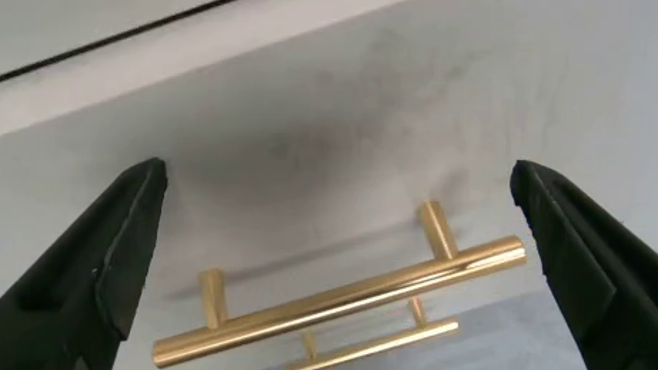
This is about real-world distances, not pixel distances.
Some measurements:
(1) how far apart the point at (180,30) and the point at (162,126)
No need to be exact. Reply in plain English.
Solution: Straight-line distance, the point at (180,30) to the point at (162,126): 29 mm.
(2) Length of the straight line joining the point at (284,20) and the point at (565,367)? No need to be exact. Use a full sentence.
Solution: distance from the point at (284,20) to the point at (565,367) is roughly 578 mm
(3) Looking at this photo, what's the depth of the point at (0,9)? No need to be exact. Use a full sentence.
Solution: The point at (0,9) has a depth from the camera of 113 mm.
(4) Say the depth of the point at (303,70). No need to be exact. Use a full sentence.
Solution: The point at (303,70) is at a depth of 135 mm.
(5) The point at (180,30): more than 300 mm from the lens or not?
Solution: no
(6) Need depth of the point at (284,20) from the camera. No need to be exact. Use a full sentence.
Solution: The camera's distance to the point at (284,20) comes out to 125 mm.
